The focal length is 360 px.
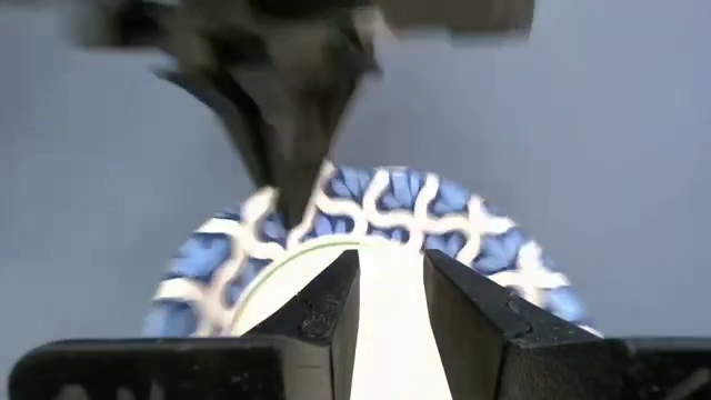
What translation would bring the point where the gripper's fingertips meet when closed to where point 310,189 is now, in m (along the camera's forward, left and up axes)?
(0.029, 0.029, 0.024)

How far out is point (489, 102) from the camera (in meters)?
0.238

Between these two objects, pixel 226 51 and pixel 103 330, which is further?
pixel 103 330

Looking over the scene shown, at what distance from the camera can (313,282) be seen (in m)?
0.082

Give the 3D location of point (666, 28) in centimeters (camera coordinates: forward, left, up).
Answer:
(26.1, -22.5, 12.8)

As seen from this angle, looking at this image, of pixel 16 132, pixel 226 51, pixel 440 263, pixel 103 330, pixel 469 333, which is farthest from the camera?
pixel 16 132

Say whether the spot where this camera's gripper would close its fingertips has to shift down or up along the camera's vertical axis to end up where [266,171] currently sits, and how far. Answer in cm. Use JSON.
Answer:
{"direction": "up", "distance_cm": 3.1}

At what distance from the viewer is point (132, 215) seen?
20.9cm

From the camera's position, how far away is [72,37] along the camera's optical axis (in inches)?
9.89

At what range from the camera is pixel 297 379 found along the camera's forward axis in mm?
40

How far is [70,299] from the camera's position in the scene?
193mm

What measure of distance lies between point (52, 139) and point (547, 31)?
1.125 feet

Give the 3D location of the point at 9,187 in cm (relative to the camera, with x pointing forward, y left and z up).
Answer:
(21.4, 21.0, 1.0)

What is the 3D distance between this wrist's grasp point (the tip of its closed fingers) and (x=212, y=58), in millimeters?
87

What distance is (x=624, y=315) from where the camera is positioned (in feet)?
0.641

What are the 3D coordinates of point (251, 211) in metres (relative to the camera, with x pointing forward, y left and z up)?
(0.142, 0.042, -0.003)

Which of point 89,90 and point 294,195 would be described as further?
point 89,90

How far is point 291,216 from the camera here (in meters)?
0.141

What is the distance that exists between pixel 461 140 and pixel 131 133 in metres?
0.210

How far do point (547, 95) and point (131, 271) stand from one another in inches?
11.03

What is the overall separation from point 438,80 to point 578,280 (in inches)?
5.94

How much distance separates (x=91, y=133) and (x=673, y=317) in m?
0.361

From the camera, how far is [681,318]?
0.641ft

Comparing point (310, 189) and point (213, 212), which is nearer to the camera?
point (310, 189)

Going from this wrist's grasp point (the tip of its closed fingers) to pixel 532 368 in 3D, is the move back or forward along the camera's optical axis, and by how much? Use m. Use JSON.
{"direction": "back", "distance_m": 0.058}

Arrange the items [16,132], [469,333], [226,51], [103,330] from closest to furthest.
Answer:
[469,333] → [226,51] → [103,330] → [16,132]

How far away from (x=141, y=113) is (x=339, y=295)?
0.729 feet
